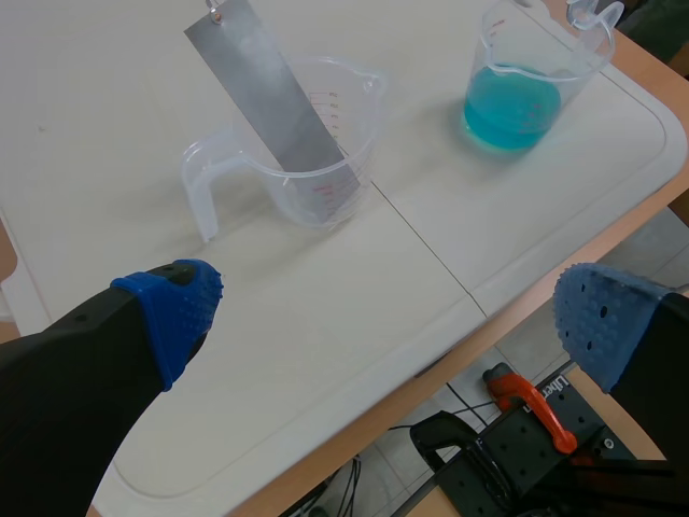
If the image is revealed gradually from the bottom up, which of the orange lever or the blue solution appears last?
the blue solution

In a top-to-bottom list of what's in the photo, would the blue solution be placed after the orange lever?
no

If the image is split into two equal columns numbered 0 and 1 from the left, which holds the orange lever, column 0 or column 1?
column 1

